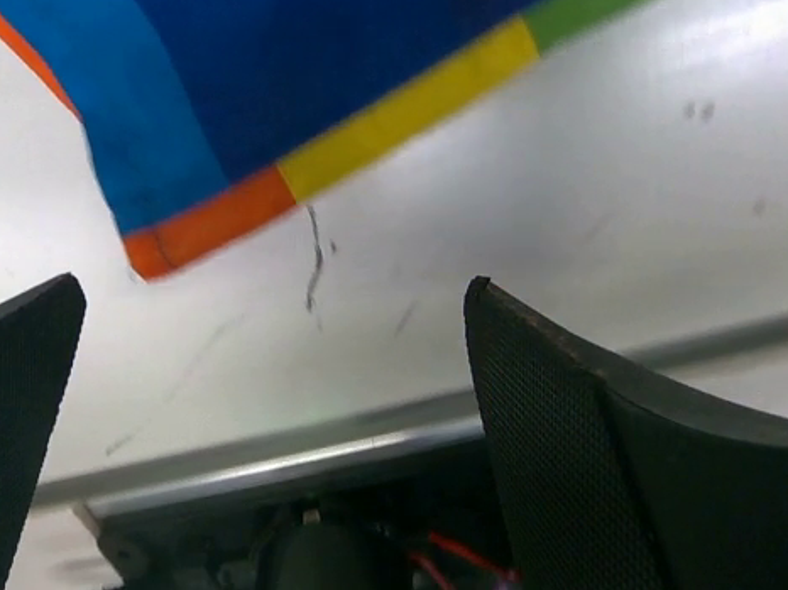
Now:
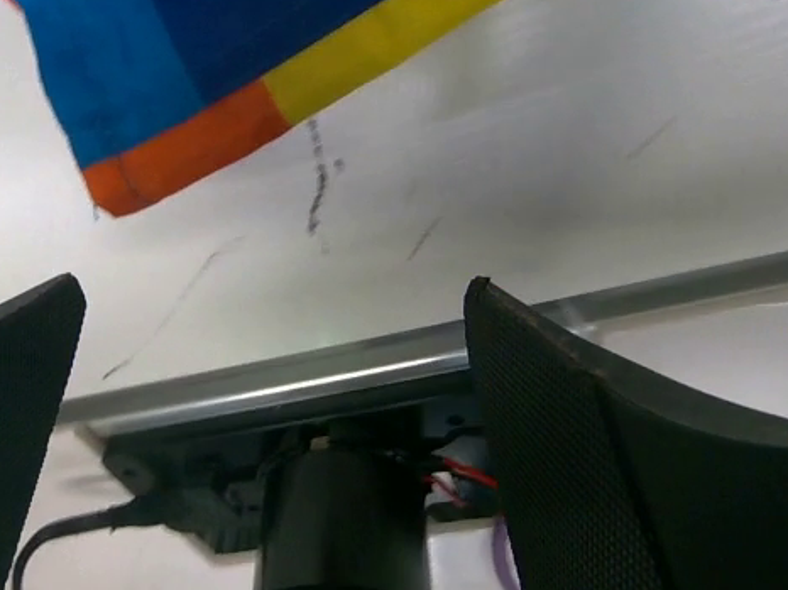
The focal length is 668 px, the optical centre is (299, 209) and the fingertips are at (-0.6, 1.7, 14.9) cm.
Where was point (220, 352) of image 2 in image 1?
[220, 426]
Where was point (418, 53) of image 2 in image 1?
[400, 149]
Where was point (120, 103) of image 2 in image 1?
[158, 184]
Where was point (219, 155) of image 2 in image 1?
[239, 227]
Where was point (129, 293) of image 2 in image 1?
[139, 367]
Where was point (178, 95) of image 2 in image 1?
[207, 175]
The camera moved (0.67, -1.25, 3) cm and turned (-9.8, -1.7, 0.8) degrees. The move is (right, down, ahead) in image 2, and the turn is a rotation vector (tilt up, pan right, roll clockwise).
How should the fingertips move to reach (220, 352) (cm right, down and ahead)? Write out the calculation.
Match in image 1: (220, 426)
Lens distortion: small
With the camera's turn undone = (220, 426) rotated by (9.8, 1.7, -0.8) degrees = (245, 306)
Shift in y = 306 - 352 = -46 px
Pixels from centre = 306 - 209 = 97 px
Depth = (focal length * move down - pixels from centre * move ahead) / shift = (668 * (-1.25) - 97 * 3) / (-46) = (-835 - 291) / (-46) = -1126 / (-46) = 24.5 cm
Right of the camera = (x - centre x) * depth / focal length = (220 - 299) * 24.5 / 668 = -2.9 cm
Down from the camera = (y - centre y) * depth / focal length = (352 - 209) * 24.5 / 668 = 5.2 cm
From the fingertips = (right, down, depth) - fingertips = (-2.9, 5.2, 24.5) - (-0.6, 1.7, 14.9) = (-2.3, 3.5, 9.6) cm
If I closed now, would that point be between the fingertips? no
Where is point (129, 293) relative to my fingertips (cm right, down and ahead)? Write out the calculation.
Match in image 1: (139, 367)
Lens distortion: small
With the camera's turn undone = (139, 367) rotated by (9.8, 1.7, -0.8) degrees = (165, 251)
Shift in y = 251 - 293 = -42 px
Pixels from centre = 251 - 209 = 42 px
Depth = (focal length * move down - pixels from centre * move ahead) / shift = (668 * (-1.25) - 42 * 3) / (-42) = (-835 - 126) / (-42) = -961 / (-42) = 22.9 cm
Right of the camera = (x - centre x) * depth / focal length = (129 - 299) * 22.9 / 668 = -5.8 cm
Down from the camera = (y - centre y) * depth / focal length = (293 - 209) * 22.9 / 668 = 2.9 cm
From the fingertips = (right, down, depth) - fingertips = (-5.8, 2.9, 22.9) - (-0.6, 1.7, 14.9) = (-5.2, 1.2, 8.0) cm
If I closed now, would that point be between the fingertips? no
